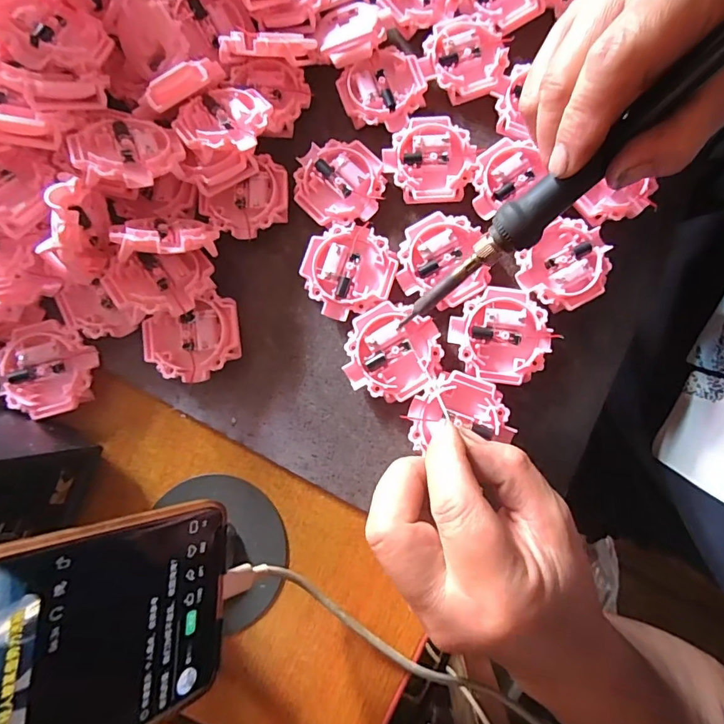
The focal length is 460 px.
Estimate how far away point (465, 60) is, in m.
0.283
